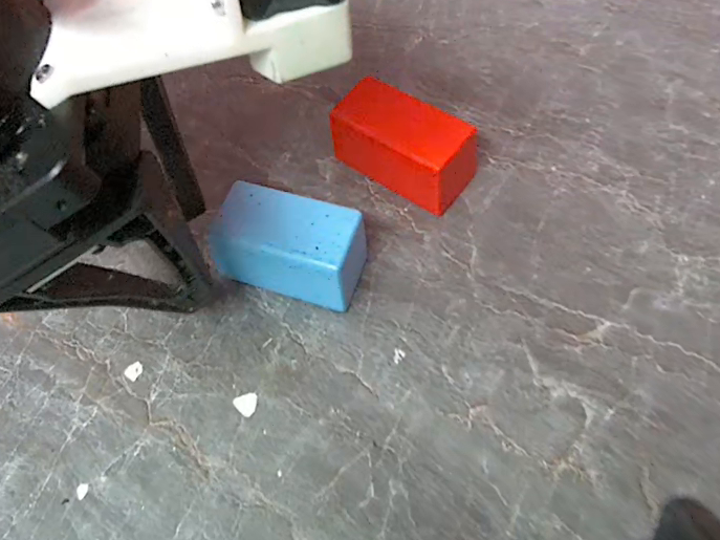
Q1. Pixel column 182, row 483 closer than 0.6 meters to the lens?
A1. yes

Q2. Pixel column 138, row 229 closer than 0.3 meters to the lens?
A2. yes

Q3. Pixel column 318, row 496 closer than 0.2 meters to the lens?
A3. no

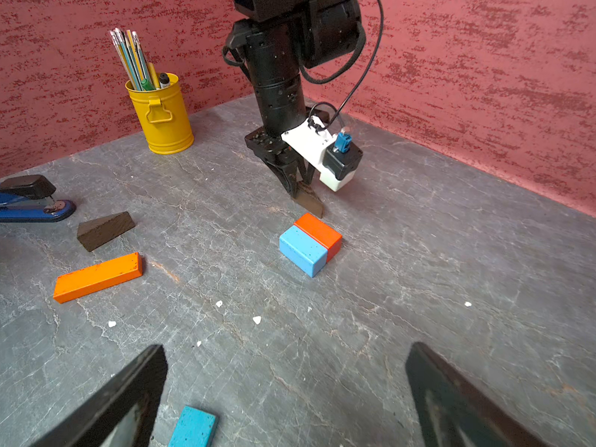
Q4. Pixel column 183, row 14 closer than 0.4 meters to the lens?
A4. no

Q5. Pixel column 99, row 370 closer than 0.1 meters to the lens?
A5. no

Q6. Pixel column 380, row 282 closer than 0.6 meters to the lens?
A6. yes

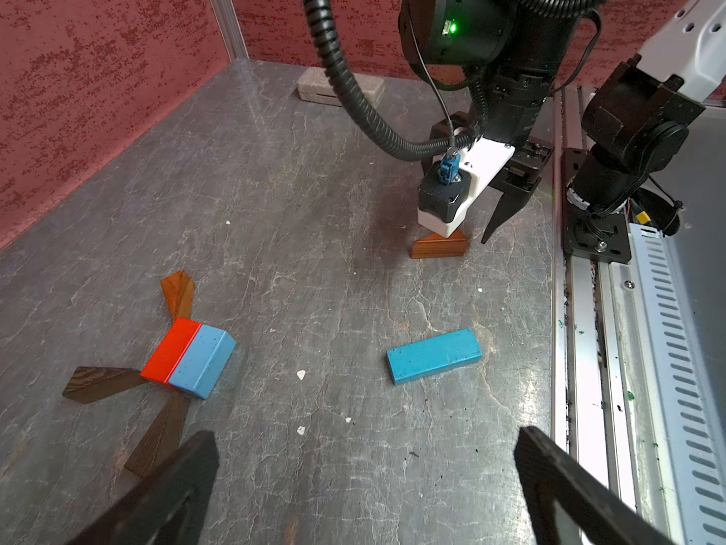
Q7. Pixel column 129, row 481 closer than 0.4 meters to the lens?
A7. yes

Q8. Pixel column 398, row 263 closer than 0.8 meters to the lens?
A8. yes

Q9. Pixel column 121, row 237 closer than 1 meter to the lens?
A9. yes

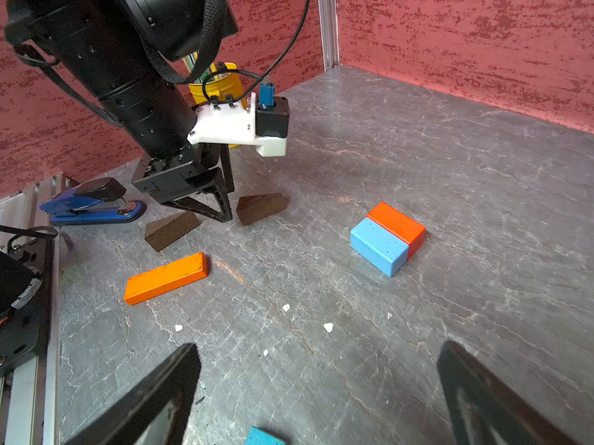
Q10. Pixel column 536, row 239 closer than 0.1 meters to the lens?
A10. no

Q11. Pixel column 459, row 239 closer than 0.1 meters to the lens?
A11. no

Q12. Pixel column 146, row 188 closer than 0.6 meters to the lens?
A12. yes

